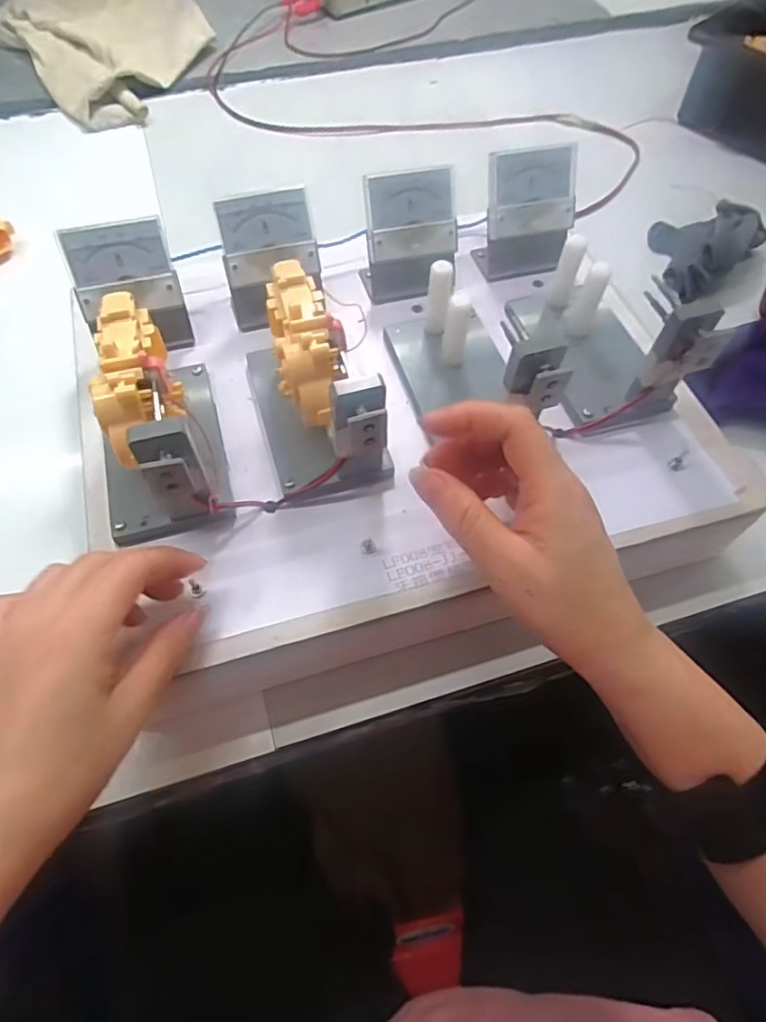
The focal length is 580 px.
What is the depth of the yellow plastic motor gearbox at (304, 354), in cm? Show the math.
Edges: (295, 260), (322, 429)
Real span ≈ 9.6 cm
Span in pixels = √((322 - 295)² + (429 - 260)²) = 171 px
Distance = focal length · real span / span in pixels = 580 · 9.6 / 171 = 32.6 cm
